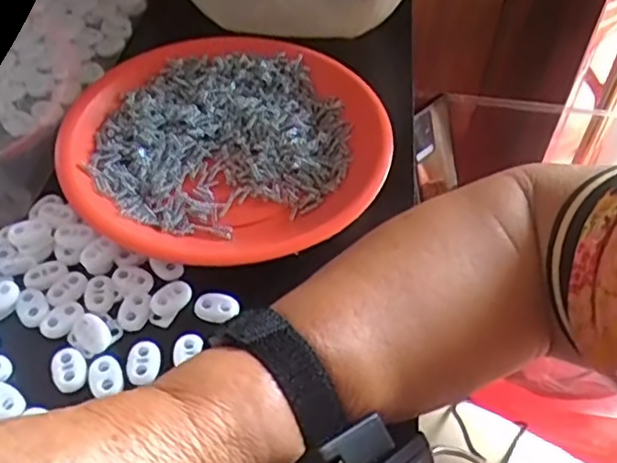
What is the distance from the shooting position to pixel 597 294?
262mm

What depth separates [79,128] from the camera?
1.297ft

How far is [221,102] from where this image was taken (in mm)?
425

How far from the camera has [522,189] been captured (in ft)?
1.002

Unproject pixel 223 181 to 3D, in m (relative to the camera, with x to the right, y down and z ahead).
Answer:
(-0.051, -0.030, 0.395)

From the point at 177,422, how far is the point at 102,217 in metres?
0.174

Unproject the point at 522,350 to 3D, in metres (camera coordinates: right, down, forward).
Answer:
(0.093, 0.052, 0.287)

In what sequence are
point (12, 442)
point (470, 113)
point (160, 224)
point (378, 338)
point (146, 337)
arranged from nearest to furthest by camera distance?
point (12, 442)
point (378, 338)
point (146, 337)
point (160, 224)
point (470, 113)

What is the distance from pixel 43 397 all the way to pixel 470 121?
0.531m

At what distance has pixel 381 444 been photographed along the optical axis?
23.6 centimetres

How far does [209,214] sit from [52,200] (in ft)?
0.296

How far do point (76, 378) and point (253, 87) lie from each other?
0.717 ft

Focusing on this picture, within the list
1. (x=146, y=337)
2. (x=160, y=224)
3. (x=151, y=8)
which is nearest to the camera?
(x=146, y=337)

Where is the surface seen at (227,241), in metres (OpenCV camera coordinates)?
(-0.046, 0.005, 0.370)

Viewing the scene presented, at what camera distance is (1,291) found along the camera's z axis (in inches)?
13.03

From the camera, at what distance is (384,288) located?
264 millimetres

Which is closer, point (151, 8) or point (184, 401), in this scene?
point (184, 401)

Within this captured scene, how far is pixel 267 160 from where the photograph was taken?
15.80 inches

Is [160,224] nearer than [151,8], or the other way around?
[160,224]

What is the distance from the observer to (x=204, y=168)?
15.83 inches

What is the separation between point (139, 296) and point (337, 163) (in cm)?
14.4

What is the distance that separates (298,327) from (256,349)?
0.069 feet
